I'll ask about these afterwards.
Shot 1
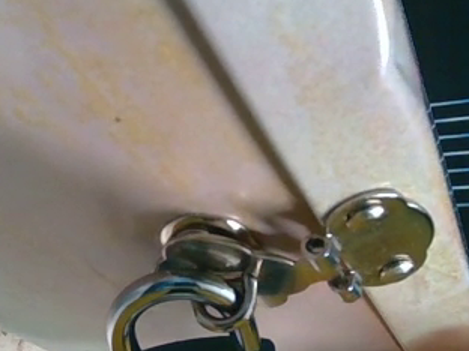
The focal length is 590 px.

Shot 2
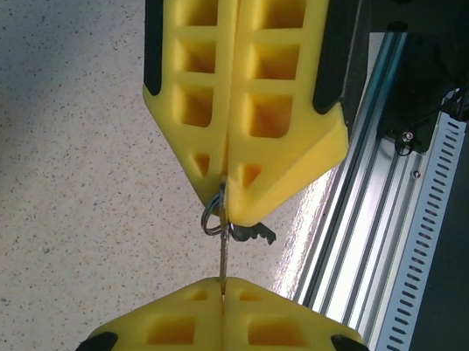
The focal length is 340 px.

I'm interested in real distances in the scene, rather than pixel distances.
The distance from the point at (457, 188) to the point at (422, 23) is 42.5 centimetres.
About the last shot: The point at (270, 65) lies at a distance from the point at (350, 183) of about 38.5 centimetres.
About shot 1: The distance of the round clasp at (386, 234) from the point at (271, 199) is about 1.5 centimetres.
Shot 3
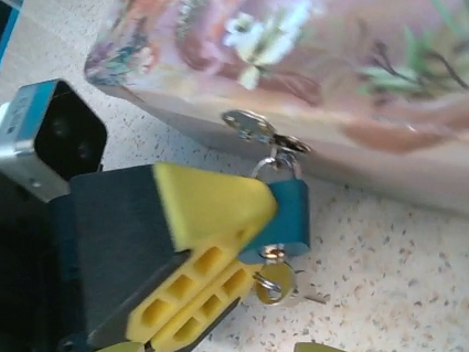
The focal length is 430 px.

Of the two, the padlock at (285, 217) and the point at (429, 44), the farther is the padlock at (285, 217).
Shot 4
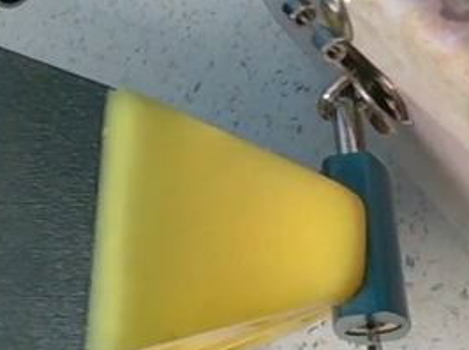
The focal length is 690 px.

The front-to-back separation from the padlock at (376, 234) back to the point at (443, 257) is 9.9 centimetres.
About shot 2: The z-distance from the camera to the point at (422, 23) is 11.4 centimetres.
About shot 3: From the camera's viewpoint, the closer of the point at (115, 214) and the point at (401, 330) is the point at (115, 214).
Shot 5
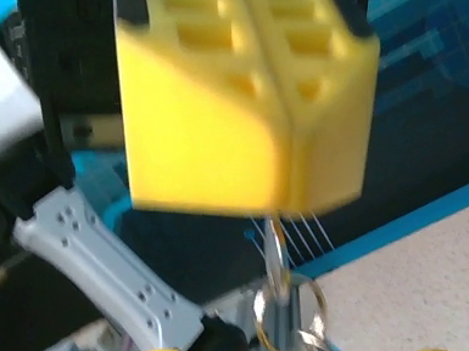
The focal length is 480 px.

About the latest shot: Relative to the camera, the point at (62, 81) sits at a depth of 14.4 centimetres.
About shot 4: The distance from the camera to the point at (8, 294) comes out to 8.7 centimetres.
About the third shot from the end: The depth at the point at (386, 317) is 17.1 centimetres.
